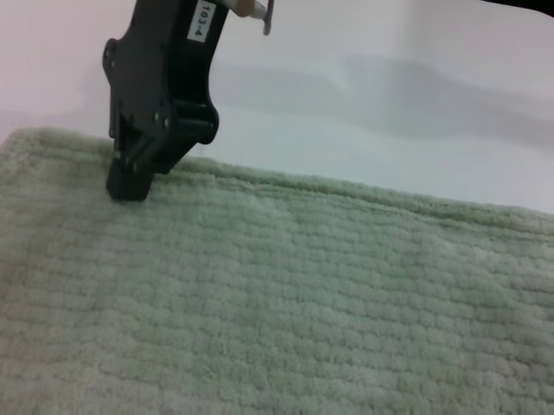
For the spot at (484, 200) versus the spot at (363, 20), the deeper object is the spot at (363, 20).
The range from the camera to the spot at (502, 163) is 0.364 meters.
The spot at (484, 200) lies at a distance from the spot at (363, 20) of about 0.272 meters.
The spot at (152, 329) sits 0.229 meters from the camera.
